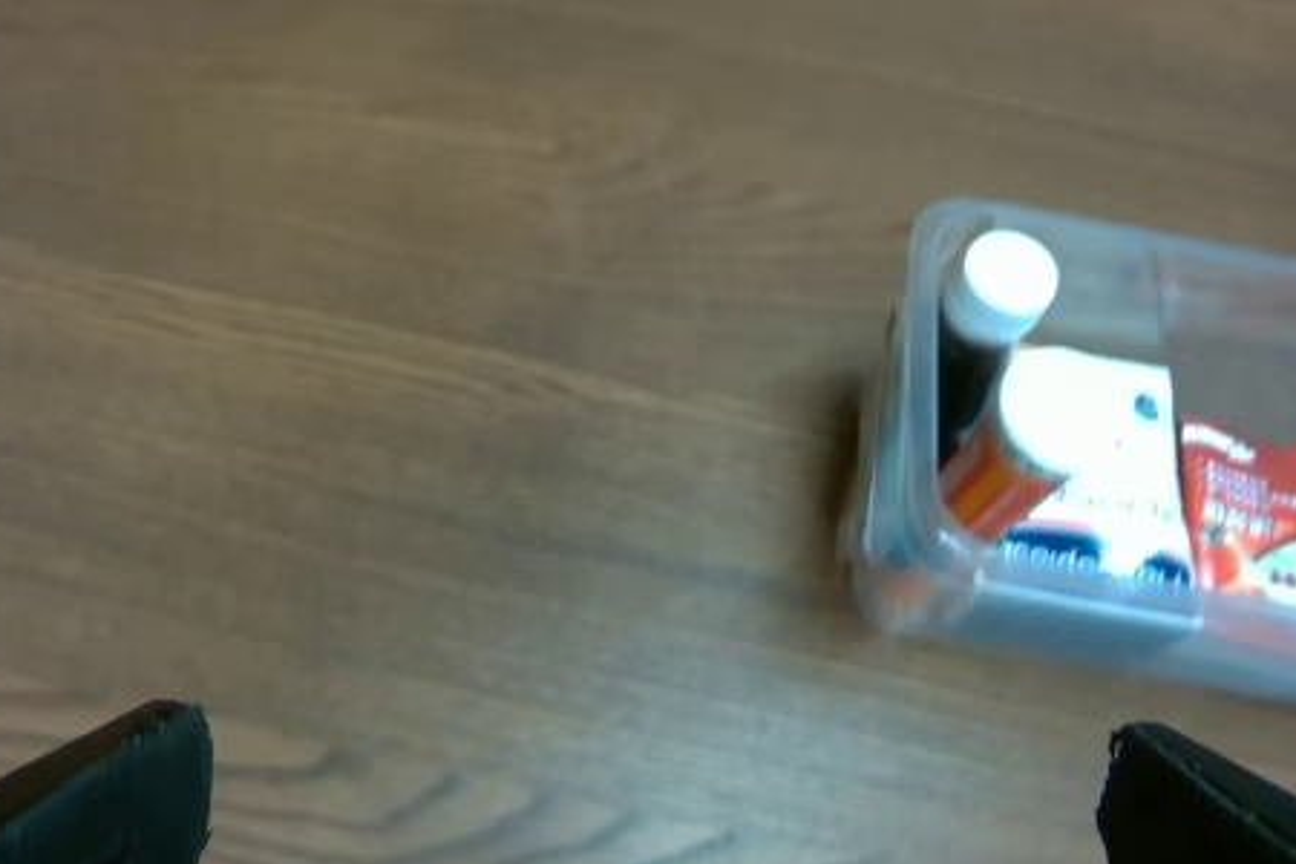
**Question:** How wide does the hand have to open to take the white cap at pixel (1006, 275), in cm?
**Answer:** Approximately 3.6 centimeters.

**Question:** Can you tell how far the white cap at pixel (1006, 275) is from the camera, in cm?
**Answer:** Approximately 28.2 centimeters.

